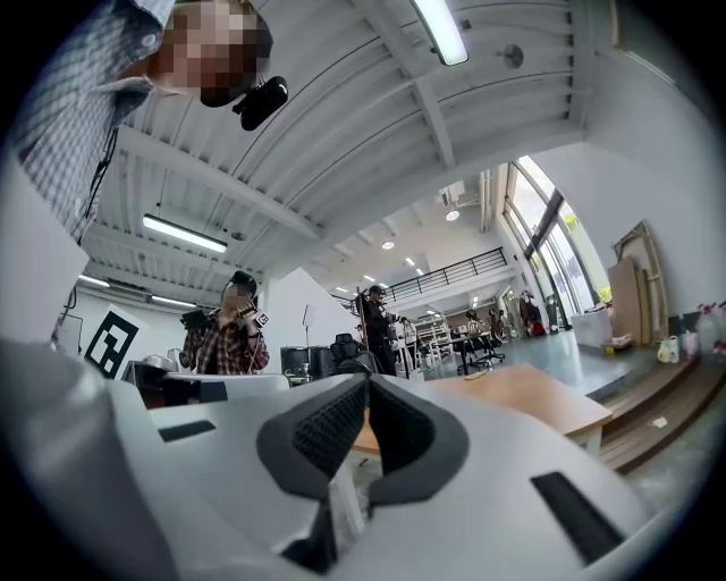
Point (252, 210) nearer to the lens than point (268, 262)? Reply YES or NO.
YES.
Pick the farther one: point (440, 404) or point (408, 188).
point (408, 188)
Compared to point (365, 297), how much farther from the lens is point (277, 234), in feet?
2.3
